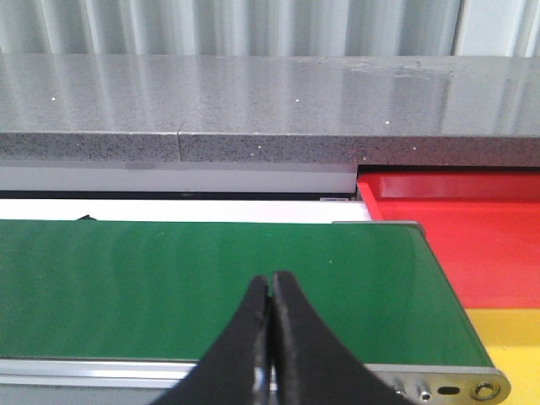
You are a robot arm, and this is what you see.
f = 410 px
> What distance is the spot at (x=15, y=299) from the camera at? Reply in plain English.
The spot at (x=15, y=299) sits about 28.0 centimetres away.
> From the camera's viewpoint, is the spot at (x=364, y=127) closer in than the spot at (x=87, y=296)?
No.
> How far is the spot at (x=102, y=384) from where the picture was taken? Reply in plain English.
About 23.9 centimetres from the camera.
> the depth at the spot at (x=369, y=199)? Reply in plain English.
That's 48.8 centimetres.
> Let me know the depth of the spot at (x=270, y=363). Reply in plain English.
8.2 centimetres, roughly.
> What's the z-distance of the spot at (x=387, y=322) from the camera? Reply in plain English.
Depth: 25.9 centimetres.
